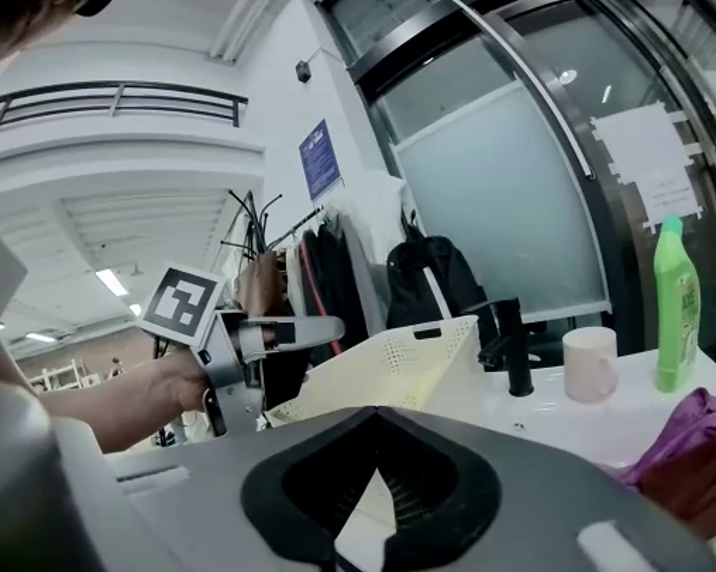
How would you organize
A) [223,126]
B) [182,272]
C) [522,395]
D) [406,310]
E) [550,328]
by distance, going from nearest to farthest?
[182,272] < [522,395] < [406,310] < [550,328] < [223,126]

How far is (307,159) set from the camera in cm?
132.5

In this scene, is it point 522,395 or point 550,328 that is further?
point 550,328

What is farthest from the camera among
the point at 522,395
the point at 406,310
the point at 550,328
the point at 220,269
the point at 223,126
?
the point at 220,269

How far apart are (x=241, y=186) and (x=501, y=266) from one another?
2.218 m

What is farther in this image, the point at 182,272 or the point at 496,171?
the point at 496,171

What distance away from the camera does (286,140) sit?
1.481 meters

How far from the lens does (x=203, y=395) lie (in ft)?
0.511

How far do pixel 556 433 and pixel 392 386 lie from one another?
362mm

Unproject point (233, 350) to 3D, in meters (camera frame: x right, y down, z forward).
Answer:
(-0.098, 0.049, 0.152)

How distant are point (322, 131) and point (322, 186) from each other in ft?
1.219

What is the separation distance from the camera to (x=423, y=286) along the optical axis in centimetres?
69.2

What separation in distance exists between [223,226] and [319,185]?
206.4 cm

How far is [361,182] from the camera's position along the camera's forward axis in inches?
35.45

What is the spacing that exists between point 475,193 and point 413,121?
67.7cm

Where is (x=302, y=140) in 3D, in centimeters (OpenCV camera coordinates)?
(-40.5, -103.0, 134.9)

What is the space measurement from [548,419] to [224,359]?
42.6 centimetres

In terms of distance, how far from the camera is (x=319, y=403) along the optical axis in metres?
0.352

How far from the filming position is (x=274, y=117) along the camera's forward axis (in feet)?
5.231

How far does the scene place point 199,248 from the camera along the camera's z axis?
3106 mm

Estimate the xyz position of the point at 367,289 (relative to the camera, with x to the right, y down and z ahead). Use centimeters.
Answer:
(3.3, 1.3, 77.6)

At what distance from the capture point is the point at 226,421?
5.66 inches
